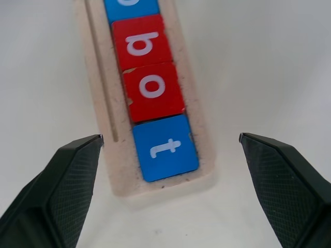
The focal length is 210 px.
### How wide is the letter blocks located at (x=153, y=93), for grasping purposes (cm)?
3.1cm

